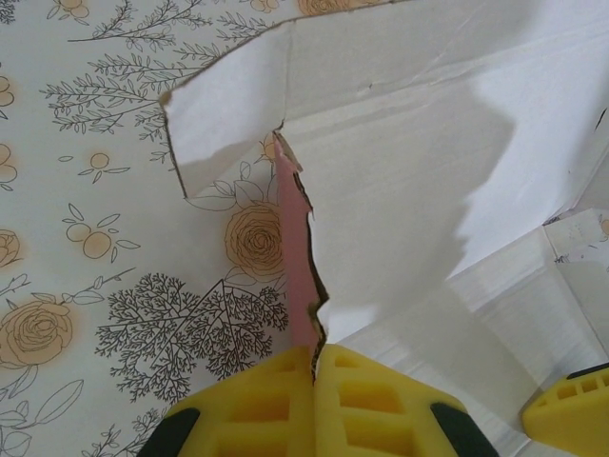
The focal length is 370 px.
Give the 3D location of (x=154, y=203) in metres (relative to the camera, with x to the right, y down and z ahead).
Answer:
(-0.076, -0.013, 0.184)

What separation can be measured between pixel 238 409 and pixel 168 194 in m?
0.140

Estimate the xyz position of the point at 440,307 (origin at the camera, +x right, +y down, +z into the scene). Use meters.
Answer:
(0.077, 0.045, 0.216)

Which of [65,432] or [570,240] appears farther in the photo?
[570,240]

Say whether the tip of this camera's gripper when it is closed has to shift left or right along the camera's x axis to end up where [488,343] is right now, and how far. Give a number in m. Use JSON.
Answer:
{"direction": "right", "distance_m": 0.106}

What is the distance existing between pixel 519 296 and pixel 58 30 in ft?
1.007

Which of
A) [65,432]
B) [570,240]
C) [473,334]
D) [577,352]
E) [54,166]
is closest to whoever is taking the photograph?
[65,432]

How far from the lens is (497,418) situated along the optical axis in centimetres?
20.8

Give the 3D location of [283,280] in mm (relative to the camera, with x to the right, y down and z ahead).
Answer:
(-13, 27, 193)

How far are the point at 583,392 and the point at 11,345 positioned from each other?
0.281m

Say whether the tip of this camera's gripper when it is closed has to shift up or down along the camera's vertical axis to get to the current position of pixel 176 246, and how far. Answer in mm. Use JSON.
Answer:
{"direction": "up", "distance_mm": 26}

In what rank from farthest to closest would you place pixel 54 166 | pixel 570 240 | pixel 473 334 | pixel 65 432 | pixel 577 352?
pixel 570 240, pixel 577 352, pixel 473 334, pixel 54 166, pixel 65 432

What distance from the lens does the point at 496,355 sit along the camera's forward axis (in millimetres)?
219

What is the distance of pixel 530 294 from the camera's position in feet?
0.786

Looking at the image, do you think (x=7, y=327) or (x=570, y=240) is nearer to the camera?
(x=7, y=327)

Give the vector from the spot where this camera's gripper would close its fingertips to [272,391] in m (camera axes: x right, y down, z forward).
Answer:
(-0.009, -0.003, -0.022)

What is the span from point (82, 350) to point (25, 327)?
0.080 feet

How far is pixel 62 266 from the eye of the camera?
16.4 cm

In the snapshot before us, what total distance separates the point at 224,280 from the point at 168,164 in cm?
6.7

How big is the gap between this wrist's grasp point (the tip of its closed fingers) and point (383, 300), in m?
0.107

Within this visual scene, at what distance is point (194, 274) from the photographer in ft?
0.592

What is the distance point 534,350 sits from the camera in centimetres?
22.8

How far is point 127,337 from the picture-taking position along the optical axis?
165 millimetres

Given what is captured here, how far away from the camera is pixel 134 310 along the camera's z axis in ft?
0.552

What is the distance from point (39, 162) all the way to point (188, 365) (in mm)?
118

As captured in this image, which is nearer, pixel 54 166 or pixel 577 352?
pixel 54 166

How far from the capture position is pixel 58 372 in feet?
0.503
